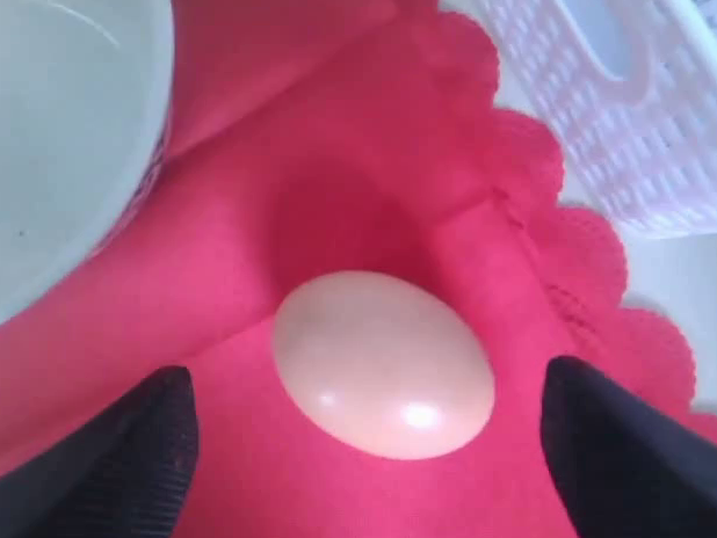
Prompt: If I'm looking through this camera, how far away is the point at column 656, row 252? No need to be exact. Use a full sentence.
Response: The z-distance from the camera to the point at column 656, row 252 is 17 centimeters.

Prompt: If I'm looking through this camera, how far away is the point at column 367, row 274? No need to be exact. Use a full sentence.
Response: The z-distance from the camera to the point at column 367, row 274 is 15 centimeters.

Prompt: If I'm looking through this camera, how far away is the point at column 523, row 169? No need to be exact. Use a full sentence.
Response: The z-distance from the camera to the point at column 523, row 169 is 17 centimeters.

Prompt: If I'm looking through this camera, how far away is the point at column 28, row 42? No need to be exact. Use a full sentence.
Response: The z-distance from the camera to the point at column 28, row 42 is 17 centimeters.

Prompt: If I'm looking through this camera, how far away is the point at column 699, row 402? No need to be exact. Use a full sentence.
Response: The z-distance from the camera to the point at column 699, row 402 is 16 centimeters.

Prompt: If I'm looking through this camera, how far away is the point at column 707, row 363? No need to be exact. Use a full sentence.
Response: The z-distance from the camera to the point at column 707, row 363 is 17 centimeters.

